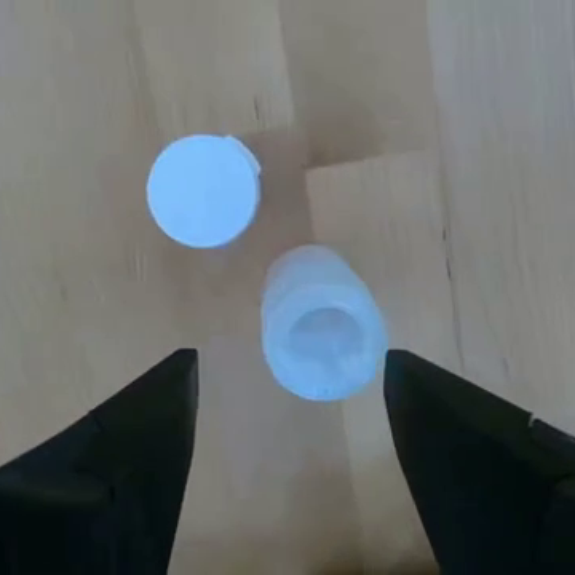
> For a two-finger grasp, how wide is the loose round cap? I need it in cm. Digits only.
2.7
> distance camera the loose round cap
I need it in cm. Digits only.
12.0
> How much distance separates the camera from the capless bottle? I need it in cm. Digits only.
12.8
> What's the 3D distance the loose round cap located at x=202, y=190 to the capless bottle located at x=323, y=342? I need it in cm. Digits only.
4.7
